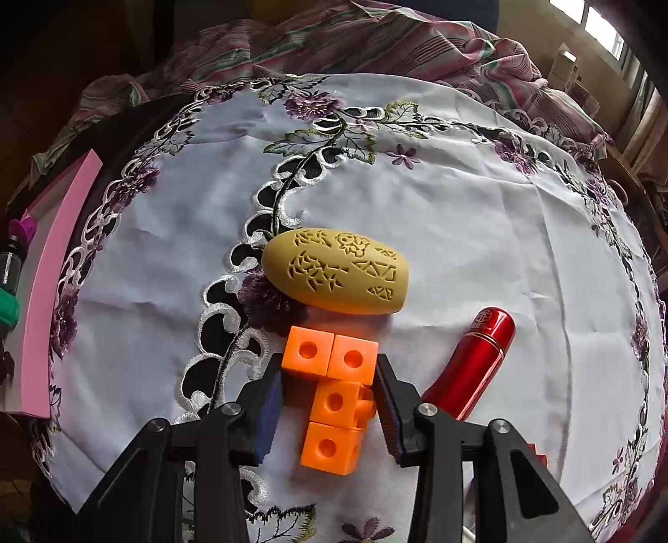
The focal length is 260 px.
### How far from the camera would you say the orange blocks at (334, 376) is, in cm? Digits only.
10.3

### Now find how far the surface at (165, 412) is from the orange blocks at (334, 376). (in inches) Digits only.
3.8

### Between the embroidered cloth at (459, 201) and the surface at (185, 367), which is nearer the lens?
surface at (185, 367)

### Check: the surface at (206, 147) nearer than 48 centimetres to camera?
Yep.

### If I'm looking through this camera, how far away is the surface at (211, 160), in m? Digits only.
0.186

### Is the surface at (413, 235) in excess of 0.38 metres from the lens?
Nope.

